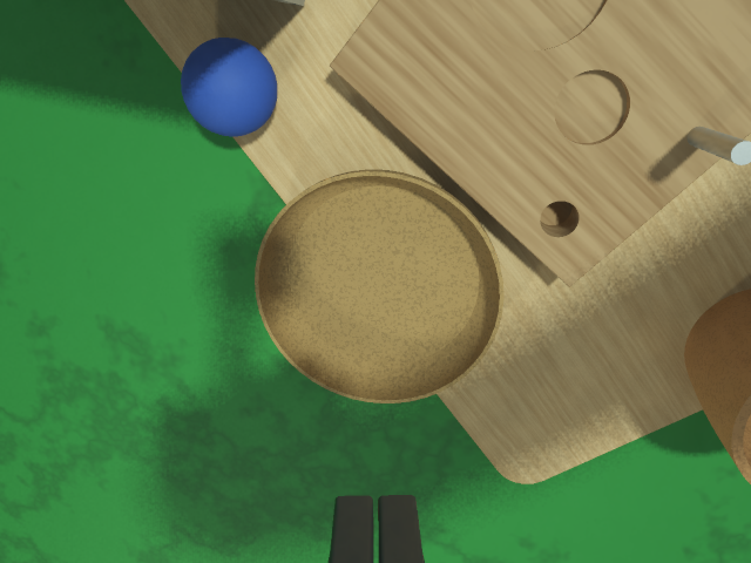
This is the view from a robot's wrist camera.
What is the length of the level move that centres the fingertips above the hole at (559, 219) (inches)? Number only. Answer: 2.3
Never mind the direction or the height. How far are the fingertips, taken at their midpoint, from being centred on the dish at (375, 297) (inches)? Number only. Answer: 1.2
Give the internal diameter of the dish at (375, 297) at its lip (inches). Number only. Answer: 4.5
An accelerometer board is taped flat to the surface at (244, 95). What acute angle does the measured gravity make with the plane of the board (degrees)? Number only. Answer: 51
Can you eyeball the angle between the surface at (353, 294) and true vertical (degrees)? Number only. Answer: 90
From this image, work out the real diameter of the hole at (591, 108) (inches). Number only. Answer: 1.1
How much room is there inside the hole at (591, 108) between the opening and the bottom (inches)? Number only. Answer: 0.2
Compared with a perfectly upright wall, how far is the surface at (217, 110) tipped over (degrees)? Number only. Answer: 67
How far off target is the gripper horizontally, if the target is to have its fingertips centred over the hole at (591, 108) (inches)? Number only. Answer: 3.6
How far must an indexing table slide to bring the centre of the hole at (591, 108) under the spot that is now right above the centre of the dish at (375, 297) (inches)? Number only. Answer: 4.8
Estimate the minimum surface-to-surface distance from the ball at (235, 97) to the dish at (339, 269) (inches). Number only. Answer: 1.3
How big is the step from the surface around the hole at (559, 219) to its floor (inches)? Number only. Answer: 0.7
